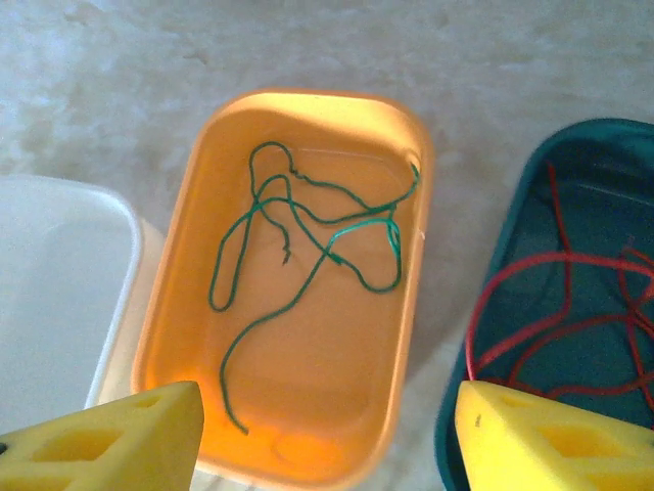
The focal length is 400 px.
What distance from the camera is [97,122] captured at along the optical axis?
0.381m

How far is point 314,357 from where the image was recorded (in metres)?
0.291

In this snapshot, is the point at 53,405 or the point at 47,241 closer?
the point at 53,405

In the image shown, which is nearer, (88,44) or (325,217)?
(325,217)

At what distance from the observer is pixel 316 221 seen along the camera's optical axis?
0.315m

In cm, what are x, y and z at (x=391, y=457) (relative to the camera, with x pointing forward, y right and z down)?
(27.0, 4.4, 14.0)

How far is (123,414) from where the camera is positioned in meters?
0.073

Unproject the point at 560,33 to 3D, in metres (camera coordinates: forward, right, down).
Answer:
(0.321, 0.188, -0.175)

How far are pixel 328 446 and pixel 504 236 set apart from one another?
0.175 metres

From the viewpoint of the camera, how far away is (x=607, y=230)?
10.84 inches

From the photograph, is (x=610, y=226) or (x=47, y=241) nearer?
(x=610, y=226)

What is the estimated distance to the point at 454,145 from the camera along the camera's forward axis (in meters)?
0.314

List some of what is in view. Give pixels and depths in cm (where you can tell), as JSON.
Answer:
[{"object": "green cable", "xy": [324, 252]}, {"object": "teal tub", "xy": [603, 205], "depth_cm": 27.9}, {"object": "red cable", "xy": [568, 292]}, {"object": "orange tub", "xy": [419, 256], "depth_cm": 23.3}]

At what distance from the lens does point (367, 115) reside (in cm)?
27.4

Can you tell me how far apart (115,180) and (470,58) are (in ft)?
1.068

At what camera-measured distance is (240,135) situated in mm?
304

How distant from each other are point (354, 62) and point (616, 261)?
0.254m

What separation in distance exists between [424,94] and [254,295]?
212 mm
